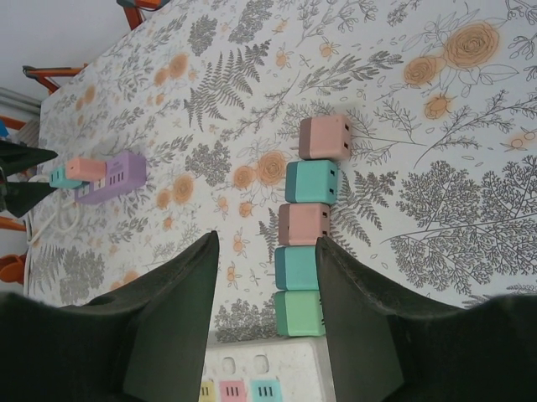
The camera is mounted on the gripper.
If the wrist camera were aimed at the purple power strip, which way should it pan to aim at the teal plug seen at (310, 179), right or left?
Right

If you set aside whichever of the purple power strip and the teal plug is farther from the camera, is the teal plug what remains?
Yes

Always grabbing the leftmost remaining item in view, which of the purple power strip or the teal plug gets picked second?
The teal plug

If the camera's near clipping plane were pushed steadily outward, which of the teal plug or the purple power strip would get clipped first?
The teal plug

